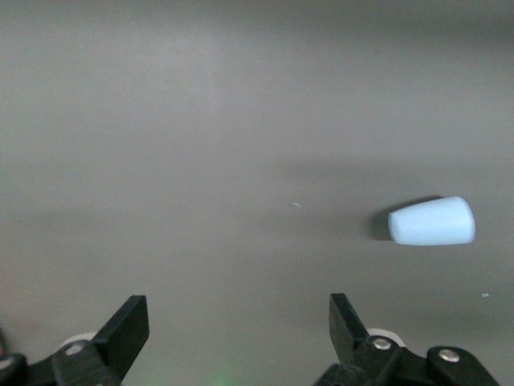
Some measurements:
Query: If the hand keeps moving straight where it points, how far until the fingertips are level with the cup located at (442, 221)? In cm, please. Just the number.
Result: 31.3
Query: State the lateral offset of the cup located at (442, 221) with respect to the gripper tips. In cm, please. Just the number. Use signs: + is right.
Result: 29.1
